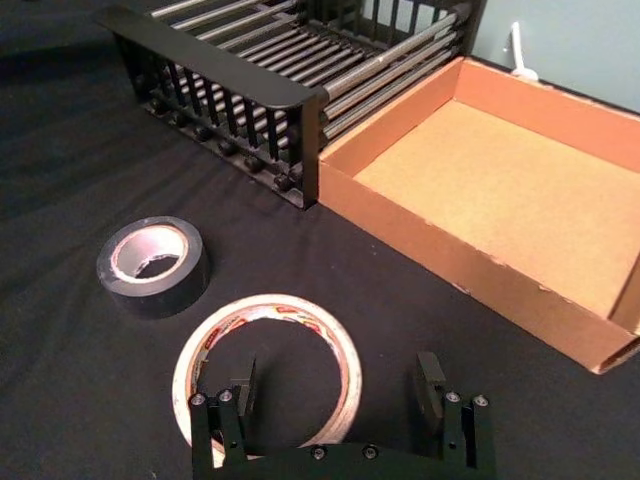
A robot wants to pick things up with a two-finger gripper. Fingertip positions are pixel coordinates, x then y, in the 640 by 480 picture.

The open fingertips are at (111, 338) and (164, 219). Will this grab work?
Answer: Yes

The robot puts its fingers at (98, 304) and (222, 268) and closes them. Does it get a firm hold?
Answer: Yes

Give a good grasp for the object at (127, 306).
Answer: [[92, 305], [221, 243]]

